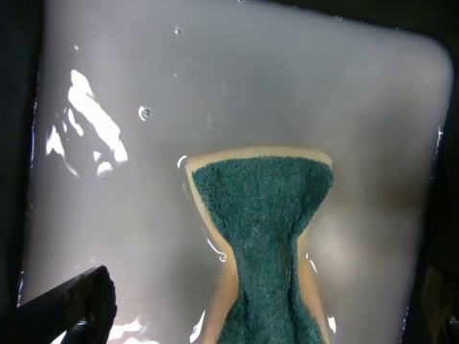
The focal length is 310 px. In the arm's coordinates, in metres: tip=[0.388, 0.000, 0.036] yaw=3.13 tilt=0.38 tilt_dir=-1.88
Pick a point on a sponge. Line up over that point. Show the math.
Sponge: at (261, 239)
Where the gripper would land: (262, 269)
Error right in the image ≈ -0.001 m
Error up in the image ≈ 0.010 m
Image right, in the arm's axes = (cos(yaw), sin(yaw)) = (cos(3.13), sin(3.13)) = (-1.000, 0.012)
Image up, in the arm's axes = (-sin(yaw), cos(yaw)) = (-0.012, -1.000)
Move = error right × image right + error up × image up = -0.001 × (-1.000, 0.012) + 0.010 × (-0.012, -1.000) = (0.001, -0.010) m
New position = tip + move = (0.388, 0.000) + (0.001, -0.010) = (0.389, -0.010) m
Distance to move = √(0.001² + (-0.010)²) = 0.010 m
Lined up to begin with (within 0.02 m)? 0.010 < 0.02, so yes
